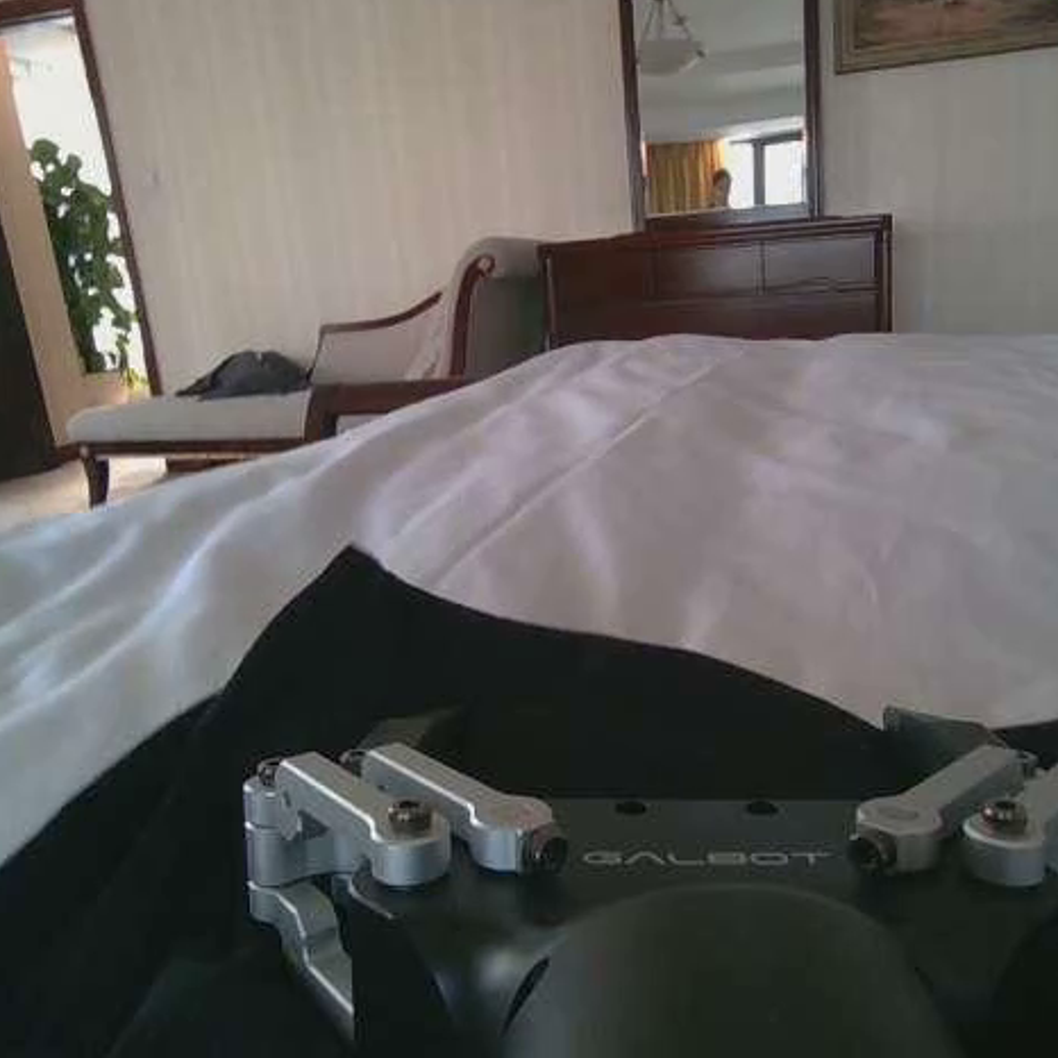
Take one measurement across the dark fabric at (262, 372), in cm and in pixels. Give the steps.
Physical size ≈ 41.4 cm
Edges: (201, 377), (303, 369)
Apparent size = √((303 − 201)² + (377 − 369)²) = 102 px
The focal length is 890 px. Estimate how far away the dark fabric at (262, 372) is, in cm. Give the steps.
Distance from the camera = focal length × physical size ÷ apparent size = 890 × 41.4 ÷ 102 = 361.2 cm
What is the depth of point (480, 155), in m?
3.51
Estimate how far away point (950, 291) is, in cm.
321.2
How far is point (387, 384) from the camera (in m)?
1.68
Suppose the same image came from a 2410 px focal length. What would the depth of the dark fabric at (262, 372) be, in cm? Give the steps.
Distance from the camera = focal length × physical size ÷ apparent size = 2410 × 41.4 ÷ 102 = 978.2 cm
